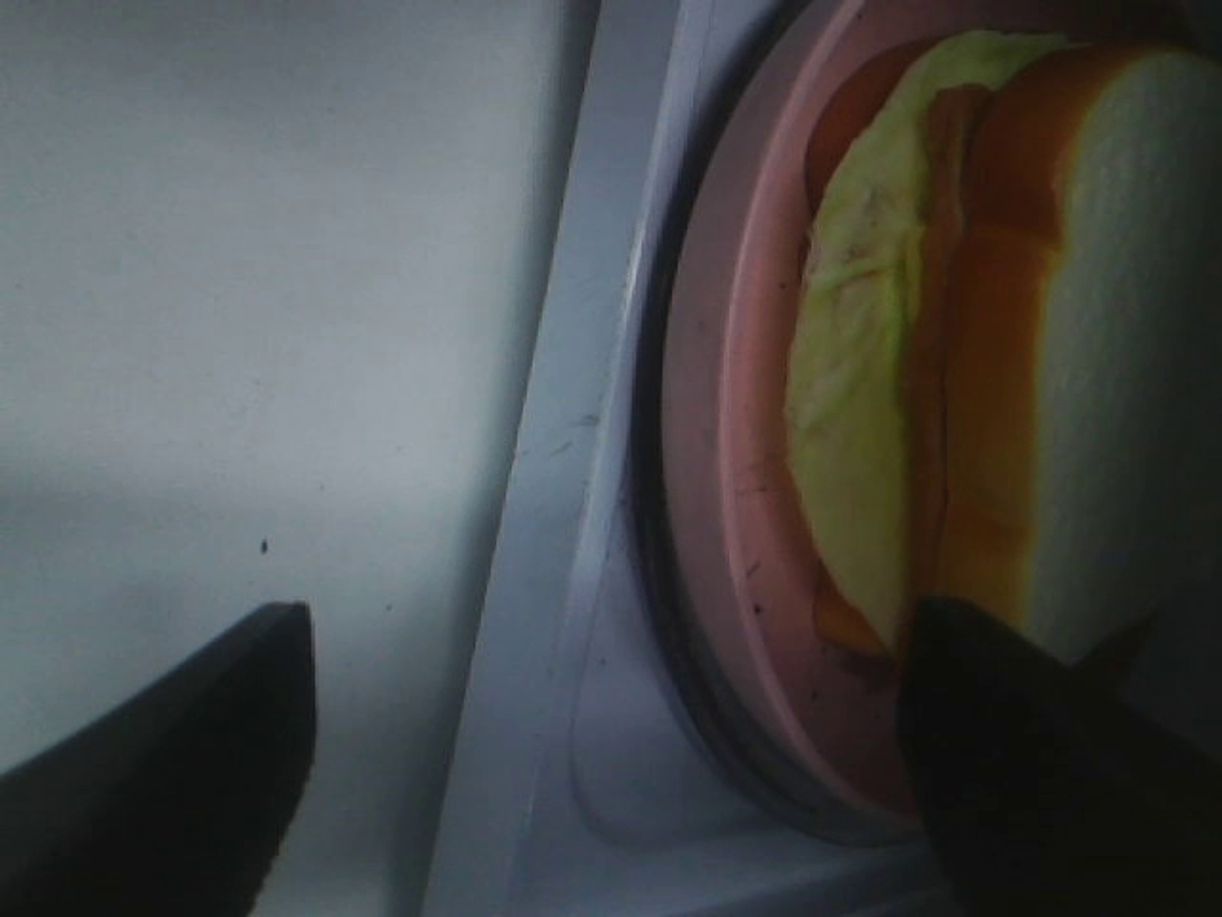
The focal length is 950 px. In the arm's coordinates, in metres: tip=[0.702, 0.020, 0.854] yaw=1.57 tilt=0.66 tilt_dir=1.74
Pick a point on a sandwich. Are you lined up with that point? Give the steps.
Sandwich: at (993, 325)
Where the gripper would land, going straight down: (294, 463)
Error right in the picture ~ 0.108 m
Error up in the picture ~ 0.031 m
Picture right, in the arm's axes = (cos(yaw), sin(yaw)) = (cos(1.57), sin(1.57)) = (0.001, 1.000)
Picture up, in the arm's axes = (-sin(yaw), cos(yaw)) = (-1.000, 0.001)
Move = error right * picture right + error up * picture up = 0.108 * (0.001, 1.000) + 0.031 * (-1.000, 0.001) = (-0.031, 0.108) m
Target = tip + move = (0.702, 0.020) + (-0.031, 0.108) = (0.671, 0.128) m
Distance to move = sqrt((-0.031)**2 + 0.108**2) = 0.112 m
Lined up (within 0.02 m)? 0.112 >= 0.02, so no
